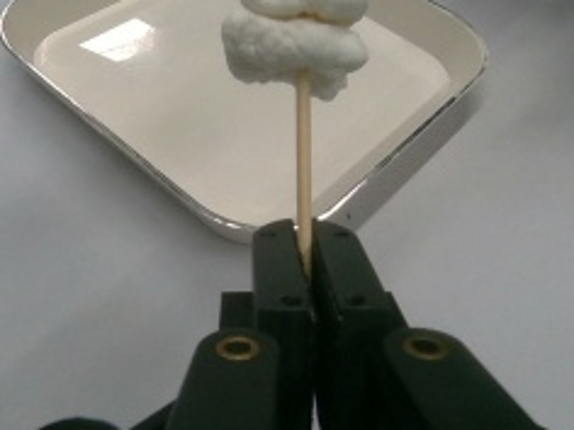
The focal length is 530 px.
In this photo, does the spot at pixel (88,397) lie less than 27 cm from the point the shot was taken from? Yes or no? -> yes
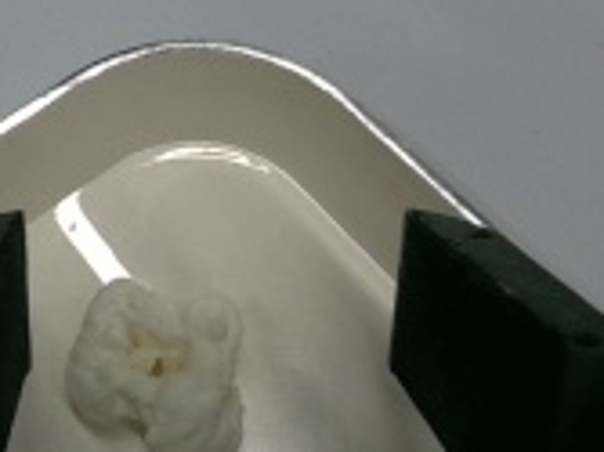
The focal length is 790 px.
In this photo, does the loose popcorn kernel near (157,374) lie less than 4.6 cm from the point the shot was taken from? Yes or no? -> no
